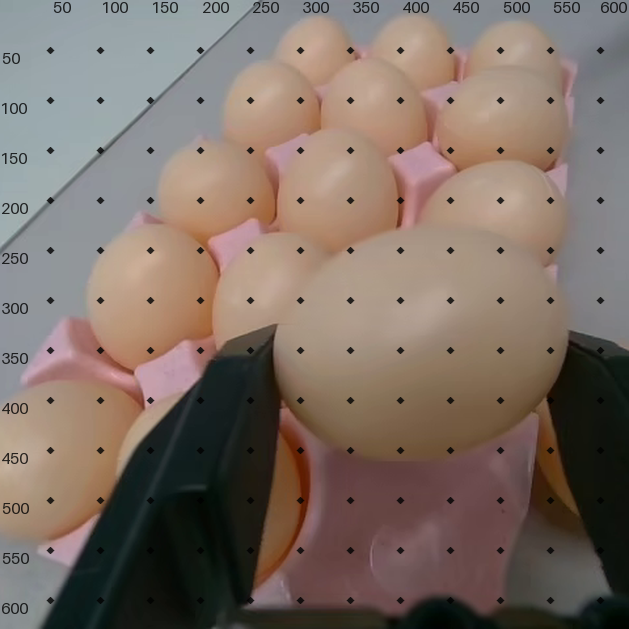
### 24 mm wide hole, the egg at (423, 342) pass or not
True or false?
False

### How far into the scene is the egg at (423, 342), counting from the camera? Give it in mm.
75 mm

